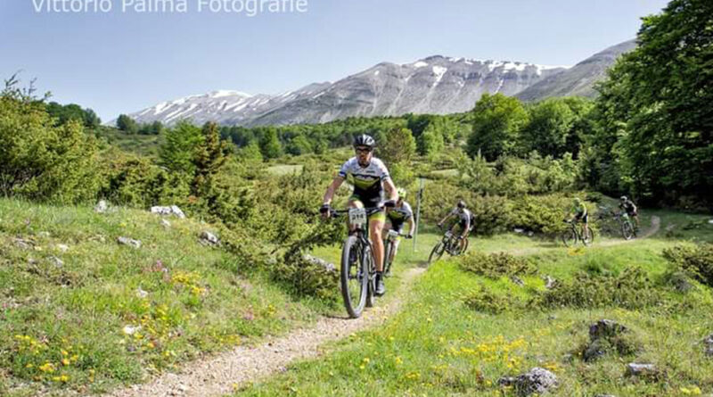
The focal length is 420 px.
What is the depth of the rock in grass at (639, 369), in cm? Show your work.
Edges: (626, 369), (657, 369)
Actual span: about 34.0 cm
Span in the image = 657 - 626 = 31 px
Distance from the camera = focal length * actual span / span in the image = 420 * 34.0 / 31 = 460.6 cm
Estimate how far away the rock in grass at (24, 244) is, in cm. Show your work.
Edges: (14, 241), (33, 246)
Actual span: about 34.9 cm
Span in the image = sqrt((33 - 14)^2 + (246 - 241)^2) = 20 px
Distance from the camera = focal length * actual span / span in the image = 420 * 34.9 / 20 = 732.9 cm
